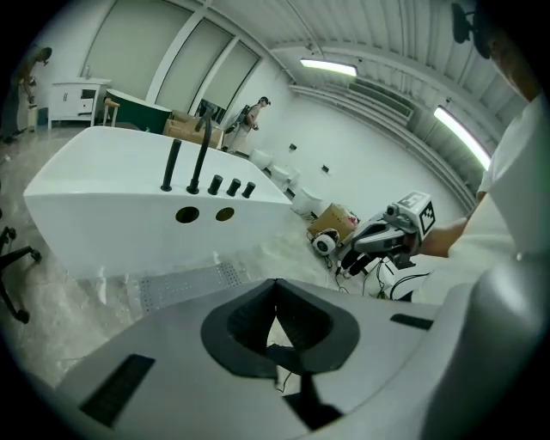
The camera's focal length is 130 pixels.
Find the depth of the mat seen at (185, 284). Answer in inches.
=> 26 inches
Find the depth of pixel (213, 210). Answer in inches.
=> 24 inches
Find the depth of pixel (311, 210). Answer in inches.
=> 114 inches
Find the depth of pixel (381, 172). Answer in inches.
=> 84 inches
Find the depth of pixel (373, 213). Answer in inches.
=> 90 inches
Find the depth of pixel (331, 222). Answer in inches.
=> 81 inches
